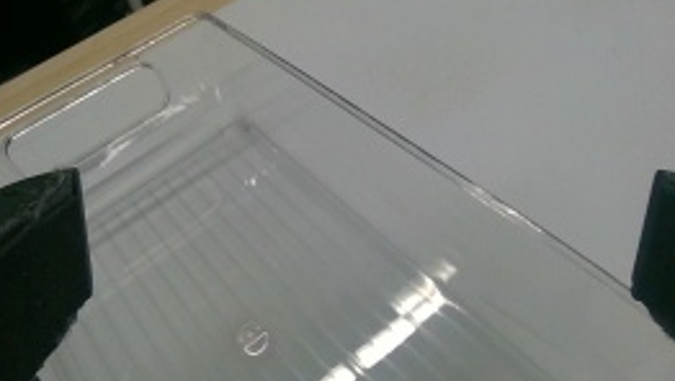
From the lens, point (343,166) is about 31.1 centimeters away.
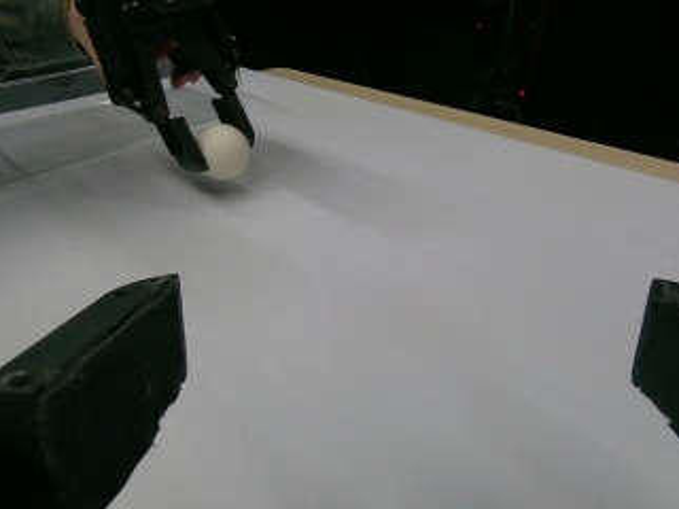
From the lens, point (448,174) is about 37.6 centimeters away.
